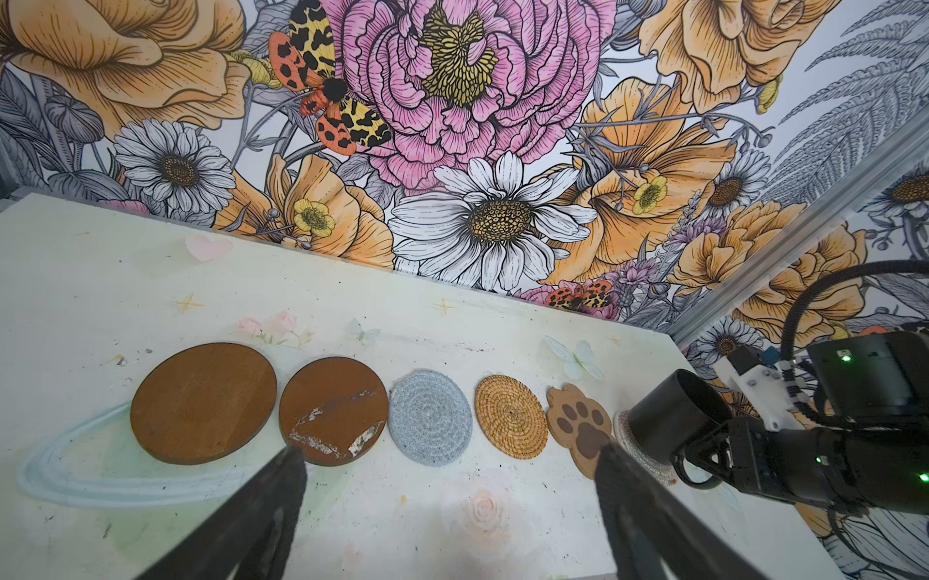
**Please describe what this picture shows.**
The picture shows a pale painted table with a row of assorted flat mats and coasters, a black mug near a robotic arm at the right, and a backdrop of large illustrated flowers.

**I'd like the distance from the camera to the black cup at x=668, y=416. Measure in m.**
0.425 m

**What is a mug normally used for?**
A mug is normally used for holding and drinking beverages.

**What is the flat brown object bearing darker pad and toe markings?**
It appears to be a coaster shaped like an animal's paw.

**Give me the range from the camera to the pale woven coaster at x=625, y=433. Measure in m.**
0.481 m

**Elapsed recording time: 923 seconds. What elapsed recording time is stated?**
The stated elapsed recording time is 923 seconds.

